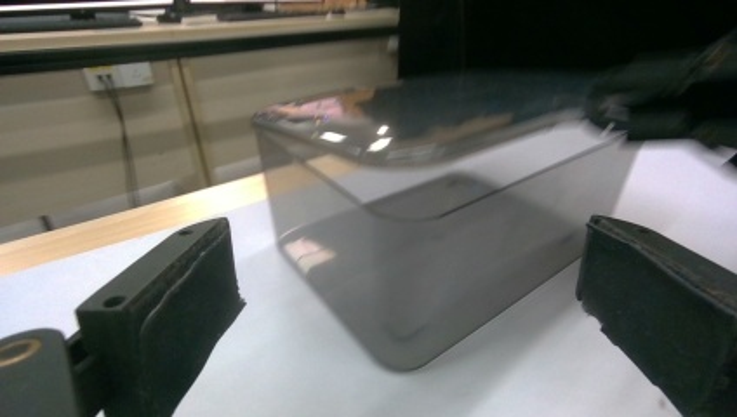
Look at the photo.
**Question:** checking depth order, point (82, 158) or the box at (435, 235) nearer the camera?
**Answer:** The box at (435, 235)

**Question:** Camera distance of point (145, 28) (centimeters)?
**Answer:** Roughly 118.6 centimeters

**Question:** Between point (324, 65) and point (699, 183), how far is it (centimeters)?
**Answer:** Roughly 139.7 centimeters

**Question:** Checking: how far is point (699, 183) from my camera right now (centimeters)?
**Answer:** Roughly 38.5 centimeters

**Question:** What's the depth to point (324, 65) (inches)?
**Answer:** Roughly 61.0 inches

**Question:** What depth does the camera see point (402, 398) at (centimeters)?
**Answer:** Roughly 18.9 centimeters

